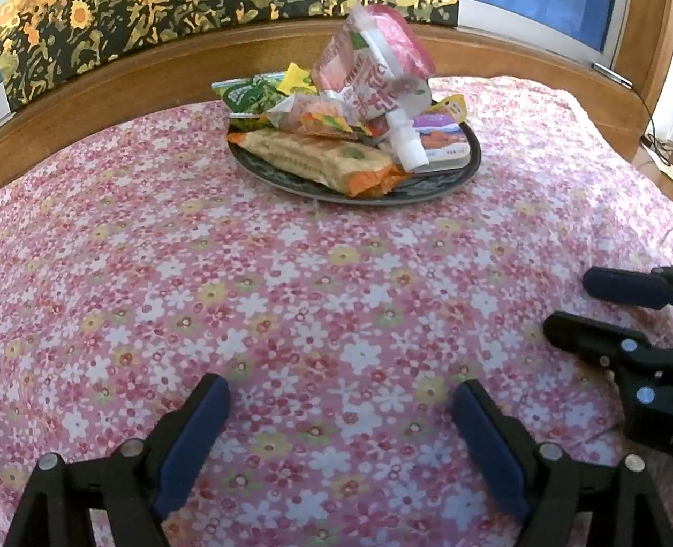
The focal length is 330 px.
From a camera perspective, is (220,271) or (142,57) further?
(142,57)

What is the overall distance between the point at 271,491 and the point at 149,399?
2.20 inches

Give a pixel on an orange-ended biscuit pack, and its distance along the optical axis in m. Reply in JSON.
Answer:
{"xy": [319, 159], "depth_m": 0.166}

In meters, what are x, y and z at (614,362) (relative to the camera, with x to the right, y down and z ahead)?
(0.111, 0.033, 0.092)

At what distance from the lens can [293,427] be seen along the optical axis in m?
0.10

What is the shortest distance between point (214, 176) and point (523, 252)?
190 mm

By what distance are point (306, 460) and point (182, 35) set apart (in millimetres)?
332

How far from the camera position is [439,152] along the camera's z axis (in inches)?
7.16

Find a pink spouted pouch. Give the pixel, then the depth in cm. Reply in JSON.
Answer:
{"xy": [369, 68], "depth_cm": 14.9}

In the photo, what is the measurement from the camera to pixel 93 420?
0.09m

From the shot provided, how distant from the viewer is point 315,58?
0.24m

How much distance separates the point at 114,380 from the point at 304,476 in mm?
83

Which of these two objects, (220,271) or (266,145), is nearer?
(220,271)

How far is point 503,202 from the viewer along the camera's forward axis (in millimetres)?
181

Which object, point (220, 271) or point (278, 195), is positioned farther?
point (278, 195)

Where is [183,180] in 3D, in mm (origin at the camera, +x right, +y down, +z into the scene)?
(-100, -62, 193)

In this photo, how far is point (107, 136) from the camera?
206mm

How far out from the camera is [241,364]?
113mm

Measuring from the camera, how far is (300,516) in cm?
7.9

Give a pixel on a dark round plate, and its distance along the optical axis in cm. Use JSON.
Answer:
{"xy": [452, 180], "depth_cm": 18.1}

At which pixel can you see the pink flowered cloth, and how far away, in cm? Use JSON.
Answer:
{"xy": [246, 277], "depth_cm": 14.0}
